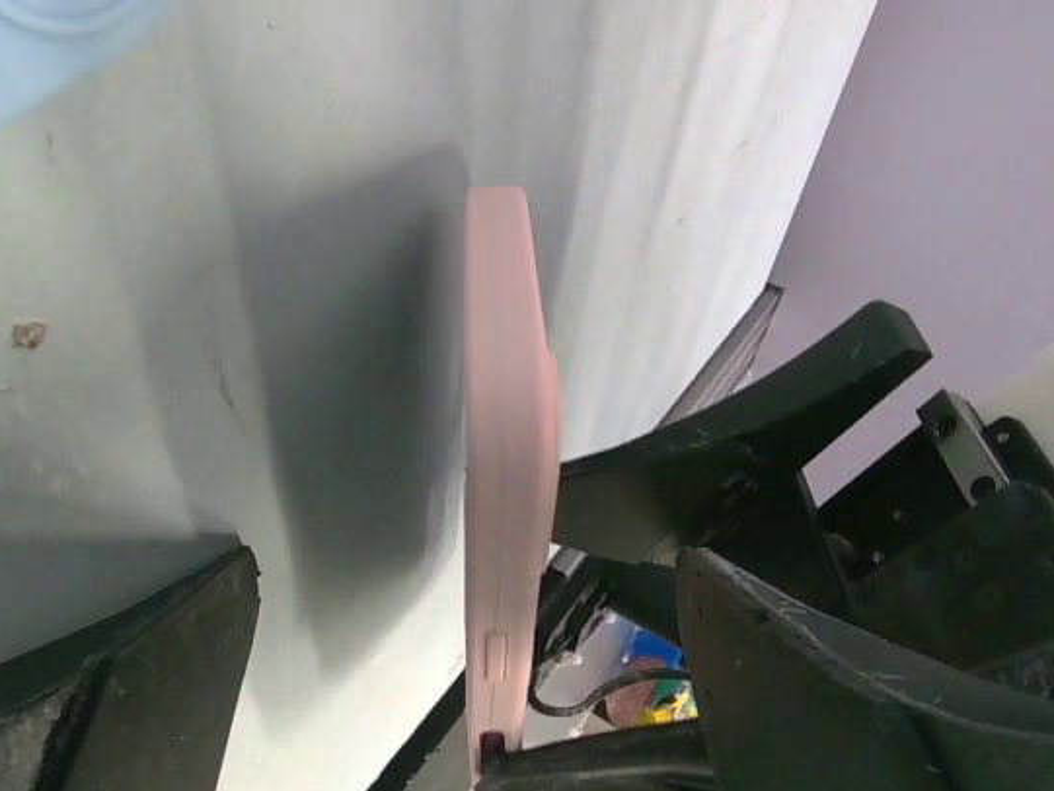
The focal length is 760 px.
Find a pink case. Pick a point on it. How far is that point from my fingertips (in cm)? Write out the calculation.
Where the fingertips would meet: at (461, 563), depth ≈ 14.9 cm
Pink case: at (509, 365), depth ≈ 10.6 cm
Ahead = object depth - fingertip depth = 10.6 - 14.9 = -4.3 cm
Right of the fingertips ≈ 0.7 cm
Down from the fingertips ≈ -3.3 cm
Total distance = √(ahead² + right² + down²) = √((-4.3)² + 0.7² + (-3.3)²) = 5.5 cm
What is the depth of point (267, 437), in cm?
13.9
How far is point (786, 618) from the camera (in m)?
0.10
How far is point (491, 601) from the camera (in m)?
0.12
